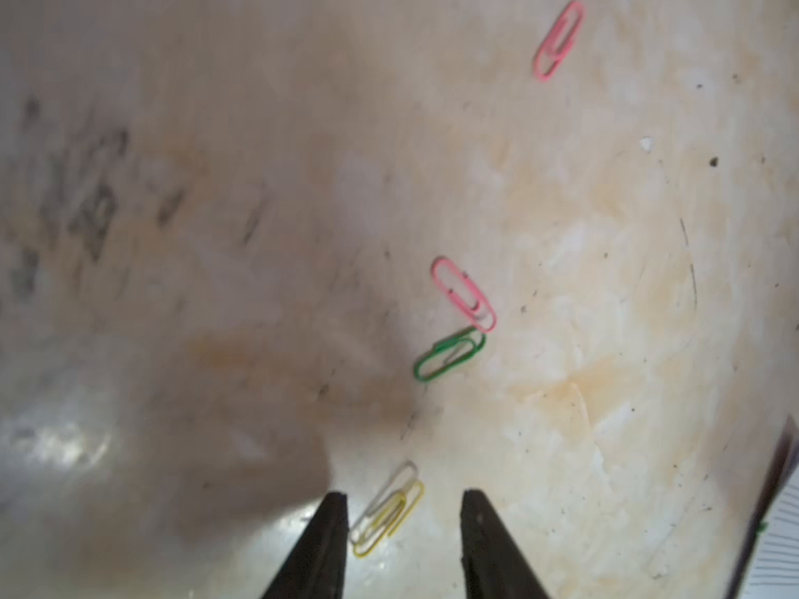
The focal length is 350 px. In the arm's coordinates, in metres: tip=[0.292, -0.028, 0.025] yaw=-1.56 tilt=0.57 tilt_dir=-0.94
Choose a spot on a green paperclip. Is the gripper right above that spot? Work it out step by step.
Green paperclip: at (457, 341)
Spot straight below the gripper: (378, 476)
Gap right in the picture ≈ 0.027 m
Gap up in the picture ≈ 0.038 m
Picture right, in the arm's axes = (cos(yaw), sin(yaw)) = (cos(-1.56), sin(-1.56)) = (0.011, -1.000)
Picture up, in the arm's axes = (-sin(yaw), cos(yaw)) = (1.000, 0.011)
Move = gap right * picture right + gap up * picture up = 0.027 * (0.011, -1.000) + 0.038 * (1.000, 0.011) = (0.038, -0.027) m
New position = tip + move = (0.292, -0.028) + (0.038, -0.027) = (0.330, -0.055) m
Length of the move = sqrt(0.038^2 + (-0.027)^2) = 0.047 m
Lined up (within 0.02 m)? 0.047 >= 0.02, so no
